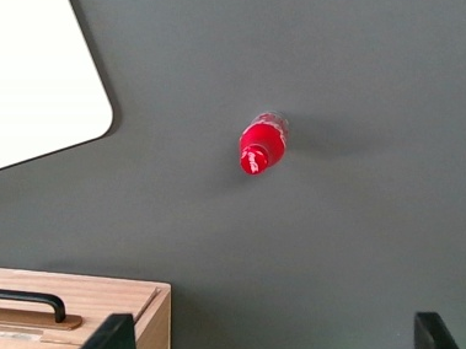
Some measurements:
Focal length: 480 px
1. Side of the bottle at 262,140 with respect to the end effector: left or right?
The bottle at 262,140? left.
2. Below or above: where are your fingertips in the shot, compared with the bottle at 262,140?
In the shot, the fingertips are below the bottle at 262,140.
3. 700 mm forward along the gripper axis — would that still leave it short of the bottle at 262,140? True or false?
false
